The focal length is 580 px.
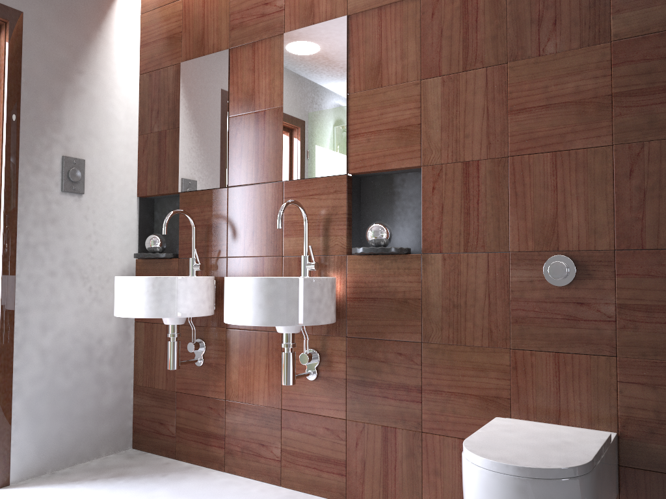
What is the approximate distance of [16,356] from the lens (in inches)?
95.4

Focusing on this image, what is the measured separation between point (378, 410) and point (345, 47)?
55.6 inches

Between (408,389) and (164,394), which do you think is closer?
(408,389)

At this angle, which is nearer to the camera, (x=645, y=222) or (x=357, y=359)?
(x=645, y=222)

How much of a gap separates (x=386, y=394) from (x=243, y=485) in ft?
2.52

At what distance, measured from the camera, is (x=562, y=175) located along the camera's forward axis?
1.82 meters

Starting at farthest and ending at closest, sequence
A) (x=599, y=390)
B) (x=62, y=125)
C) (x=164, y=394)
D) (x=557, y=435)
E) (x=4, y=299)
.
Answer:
(x=164, y=394)
(x=62, y=125)
(x=4, y=299)
(x=599, y=390)
(x=557, y=435)

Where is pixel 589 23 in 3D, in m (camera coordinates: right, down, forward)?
(0.80, -0.70, 1.79)

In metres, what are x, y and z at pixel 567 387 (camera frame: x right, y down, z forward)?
(0.73, 0.43, 1.79)

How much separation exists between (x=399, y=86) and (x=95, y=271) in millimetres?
1661

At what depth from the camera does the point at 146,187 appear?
2912 mm

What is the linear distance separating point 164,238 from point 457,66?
5.29ft

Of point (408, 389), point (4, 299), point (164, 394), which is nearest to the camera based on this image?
point (408, 389)

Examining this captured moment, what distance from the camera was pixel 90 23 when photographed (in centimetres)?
275

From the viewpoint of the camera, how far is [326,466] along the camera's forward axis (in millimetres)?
2263

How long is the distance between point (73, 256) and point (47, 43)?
0.96 m

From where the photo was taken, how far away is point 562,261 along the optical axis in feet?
5.91

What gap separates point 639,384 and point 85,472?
2248 millimetres

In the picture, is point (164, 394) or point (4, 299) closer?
point (4, 299)

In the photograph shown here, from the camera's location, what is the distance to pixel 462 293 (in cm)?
199

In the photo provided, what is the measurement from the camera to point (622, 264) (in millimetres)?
1712

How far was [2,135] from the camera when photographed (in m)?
2.41

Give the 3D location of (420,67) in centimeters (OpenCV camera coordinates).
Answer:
(32, -67, 211)
